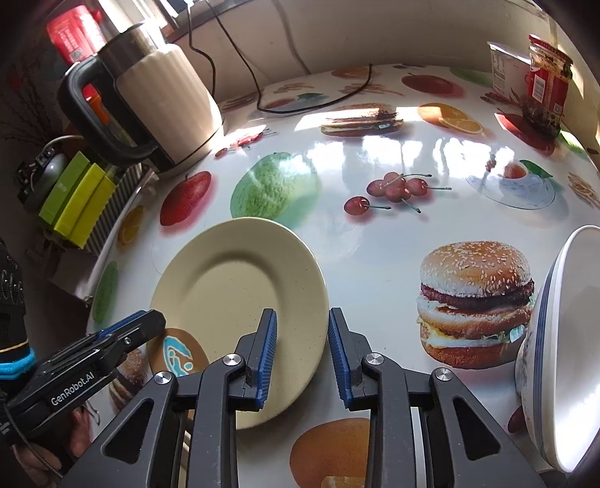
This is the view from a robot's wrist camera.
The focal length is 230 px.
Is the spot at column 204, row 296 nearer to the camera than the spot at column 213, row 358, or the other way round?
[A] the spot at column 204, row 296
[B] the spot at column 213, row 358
[B] the spot at column 213, row 358

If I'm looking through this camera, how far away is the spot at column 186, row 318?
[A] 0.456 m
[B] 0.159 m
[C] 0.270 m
[B] 0.159 m

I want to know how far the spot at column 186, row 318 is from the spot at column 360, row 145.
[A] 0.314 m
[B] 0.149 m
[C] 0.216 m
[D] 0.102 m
[C] 0.216 m

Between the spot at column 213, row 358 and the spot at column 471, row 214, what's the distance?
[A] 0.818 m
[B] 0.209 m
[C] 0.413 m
[B] 0.209 m

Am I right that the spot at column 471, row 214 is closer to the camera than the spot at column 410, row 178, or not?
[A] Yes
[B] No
[A] Yes

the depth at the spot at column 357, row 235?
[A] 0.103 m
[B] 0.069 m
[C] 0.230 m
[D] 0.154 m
[D] 0.154 m

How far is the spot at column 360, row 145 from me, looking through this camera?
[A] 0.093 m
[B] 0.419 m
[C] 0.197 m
[C] 0.197 m

